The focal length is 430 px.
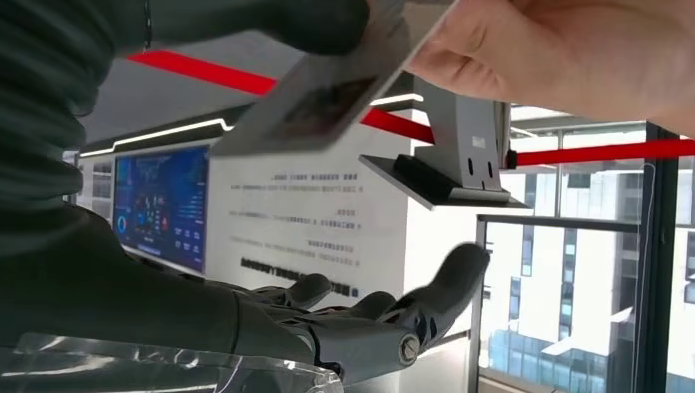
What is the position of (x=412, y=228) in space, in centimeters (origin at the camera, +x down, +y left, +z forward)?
(24.6, -49.9, 326.3)

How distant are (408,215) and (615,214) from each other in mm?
1633

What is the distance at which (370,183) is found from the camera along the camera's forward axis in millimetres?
3478

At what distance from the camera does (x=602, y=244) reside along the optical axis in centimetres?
326.9

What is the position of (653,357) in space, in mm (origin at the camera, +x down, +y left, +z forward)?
(1091, -2071, 2738)

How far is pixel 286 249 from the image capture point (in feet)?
13.855

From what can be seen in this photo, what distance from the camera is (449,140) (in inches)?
46.45

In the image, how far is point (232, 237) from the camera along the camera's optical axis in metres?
4.983

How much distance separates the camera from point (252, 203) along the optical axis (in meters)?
4.750

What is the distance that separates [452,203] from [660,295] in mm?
2595

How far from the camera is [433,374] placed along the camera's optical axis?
11.268 feet

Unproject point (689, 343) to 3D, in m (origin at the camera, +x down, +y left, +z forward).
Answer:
(0.983, -2.284, 2.688)

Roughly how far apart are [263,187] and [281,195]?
1.176 ft

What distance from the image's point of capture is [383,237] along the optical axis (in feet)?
10.927

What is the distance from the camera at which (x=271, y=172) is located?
452.5cm

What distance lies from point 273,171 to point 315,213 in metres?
0.840
